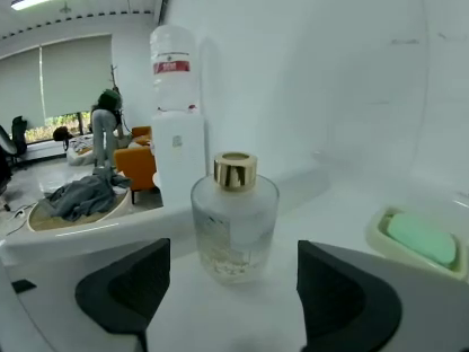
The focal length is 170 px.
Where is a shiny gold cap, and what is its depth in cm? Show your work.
Position in the image: (235, 169)
Edge pixels: (214, 172), (256, 172)
Apparent size = 256 − 214 = 42 px
True size ≈ 2.9 cm
Distance from the camera = focal length × true size / apparent size = 170 × 2.9 / 42 = 11.7 cm
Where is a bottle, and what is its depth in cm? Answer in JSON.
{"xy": [235, 203], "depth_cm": 11.3}
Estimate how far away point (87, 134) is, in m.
3.06
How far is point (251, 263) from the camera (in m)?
0.12
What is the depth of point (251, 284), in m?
0.12
